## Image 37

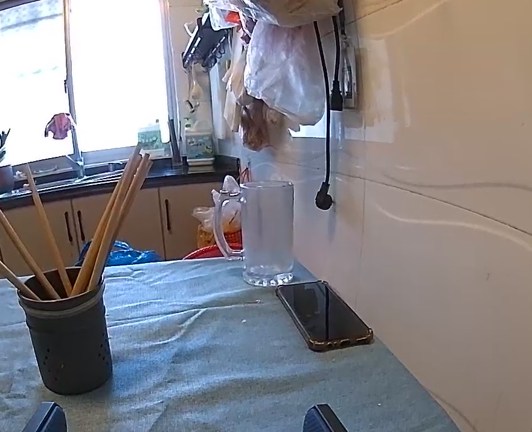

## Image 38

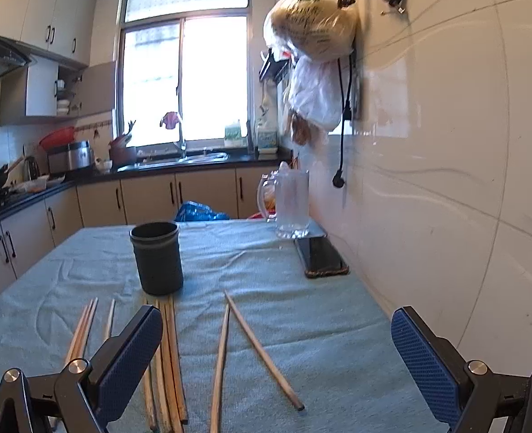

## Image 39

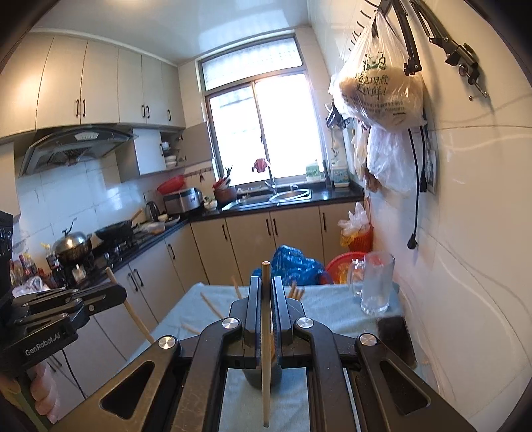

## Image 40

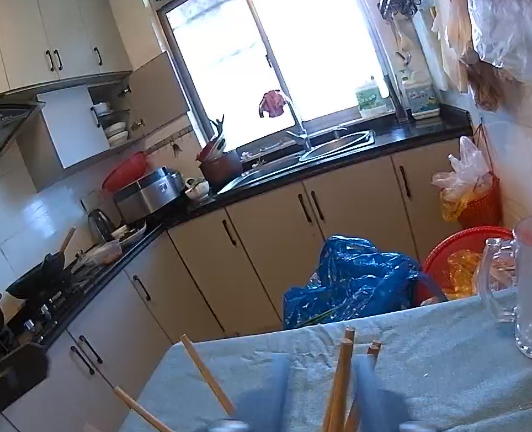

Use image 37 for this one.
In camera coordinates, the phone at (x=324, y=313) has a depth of 449 millimetres.
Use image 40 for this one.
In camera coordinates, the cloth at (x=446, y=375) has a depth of 317 millimetres.
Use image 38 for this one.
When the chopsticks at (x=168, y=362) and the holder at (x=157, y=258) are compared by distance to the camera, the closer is the chopsticks.
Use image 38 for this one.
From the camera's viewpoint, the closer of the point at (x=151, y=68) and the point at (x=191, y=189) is the point at (x=191, y=189).
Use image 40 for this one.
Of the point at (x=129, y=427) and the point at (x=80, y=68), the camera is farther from the point at (x=80, y=68).
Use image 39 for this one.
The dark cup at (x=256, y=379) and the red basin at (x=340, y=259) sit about 782 millimetres from each other.
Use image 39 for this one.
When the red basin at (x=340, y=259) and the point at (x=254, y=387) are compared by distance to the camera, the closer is the point at (x=254, y=387).
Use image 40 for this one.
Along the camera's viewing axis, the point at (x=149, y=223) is 1641 millimetres out.
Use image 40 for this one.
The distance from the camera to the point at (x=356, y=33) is 1650 millimetres.
